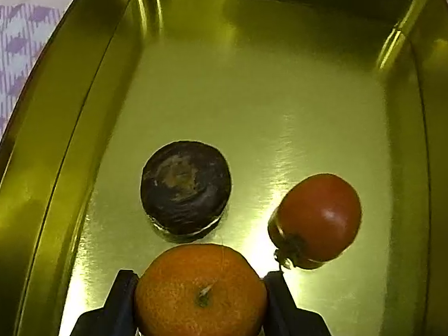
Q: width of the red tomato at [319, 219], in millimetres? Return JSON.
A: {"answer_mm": 30}
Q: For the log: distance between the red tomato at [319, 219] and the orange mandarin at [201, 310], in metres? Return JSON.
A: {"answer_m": 0.055}
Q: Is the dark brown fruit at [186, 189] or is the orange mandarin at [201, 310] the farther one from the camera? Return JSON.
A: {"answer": "dark brown fruit"}
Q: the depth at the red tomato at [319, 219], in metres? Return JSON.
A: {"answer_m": 0.123}
